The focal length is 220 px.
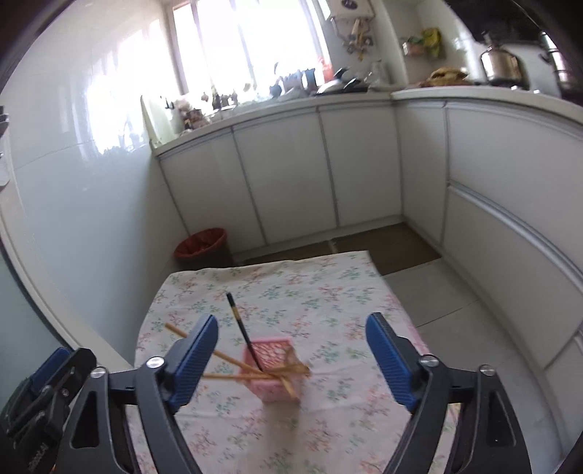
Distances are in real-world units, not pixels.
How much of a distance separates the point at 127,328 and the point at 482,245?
1222 millimetres

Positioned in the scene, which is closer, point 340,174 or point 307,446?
point 307,446

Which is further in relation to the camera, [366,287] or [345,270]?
[345,270]

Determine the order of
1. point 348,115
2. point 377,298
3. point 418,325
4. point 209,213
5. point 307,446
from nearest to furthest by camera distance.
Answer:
point 307,446 < point 377,298 < point 418,325 < point 348,115 < point 209,213

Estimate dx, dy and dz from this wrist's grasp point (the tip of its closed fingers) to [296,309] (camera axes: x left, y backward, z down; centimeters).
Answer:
(-0.7, -35.7, 8.0)

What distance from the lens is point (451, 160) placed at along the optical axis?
0.635 meters

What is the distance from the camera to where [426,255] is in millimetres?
989

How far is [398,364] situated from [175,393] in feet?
0.276

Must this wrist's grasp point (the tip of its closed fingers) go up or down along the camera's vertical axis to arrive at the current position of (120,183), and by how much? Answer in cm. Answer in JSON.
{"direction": "up", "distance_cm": 29.9}

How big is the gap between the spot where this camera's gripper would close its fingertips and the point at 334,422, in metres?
0.266

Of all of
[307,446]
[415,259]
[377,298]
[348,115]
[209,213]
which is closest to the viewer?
[307,446]

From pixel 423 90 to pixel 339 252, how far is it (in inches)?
35.44

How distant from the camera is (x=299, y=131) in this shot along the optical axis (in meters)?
0.909

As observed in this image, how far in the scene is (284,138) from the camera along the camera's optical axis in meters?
0.920

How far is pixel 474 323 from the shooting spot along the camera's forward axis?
60.8 centimetres

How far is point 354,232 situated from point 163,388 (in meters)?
1.268

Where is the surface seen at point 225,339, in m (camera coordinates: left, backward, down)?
(0.148, -0.451, 0.181)

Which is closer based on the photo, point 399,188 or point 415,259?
point 415,259

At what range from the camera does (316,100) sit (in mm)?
832

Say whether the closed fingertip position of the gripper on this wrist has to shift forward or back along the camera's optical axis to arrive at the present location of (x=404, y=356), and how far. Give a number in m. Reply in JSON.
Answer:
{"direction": "back", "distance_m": 0.055}

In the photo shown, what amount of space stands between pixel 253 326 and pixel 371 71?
5.445ft

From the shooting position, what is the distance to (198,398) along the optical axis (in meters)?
0.337

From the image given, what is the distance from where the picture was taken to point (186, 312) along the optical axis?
532 millimetres

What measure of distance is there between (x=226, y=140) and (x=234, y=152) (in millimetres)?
70

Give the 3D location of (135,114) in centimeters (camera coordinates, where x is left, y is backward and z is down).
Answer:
(71.2, -67.3, -64.4)

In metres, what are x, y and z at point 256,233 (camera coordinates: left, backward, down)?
(0.191, -1.165, -0.120)

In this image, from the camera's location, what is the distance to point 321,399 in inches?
12.17
